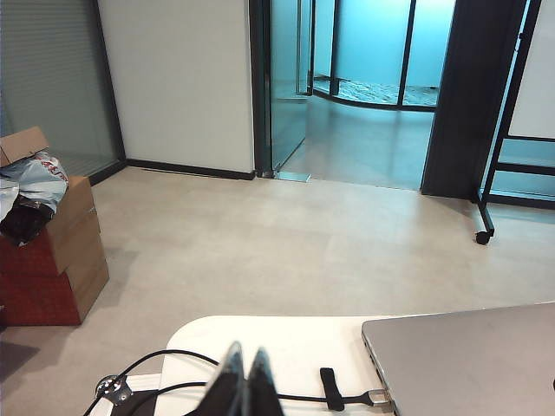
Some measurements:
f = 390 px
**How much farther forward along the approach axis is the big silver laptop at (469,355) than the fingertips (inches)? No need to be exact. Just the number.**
8

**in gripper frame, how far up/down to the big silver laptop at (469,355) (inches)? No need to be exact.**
down: 9

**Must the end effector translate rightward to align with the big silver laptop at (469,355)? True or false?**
True.

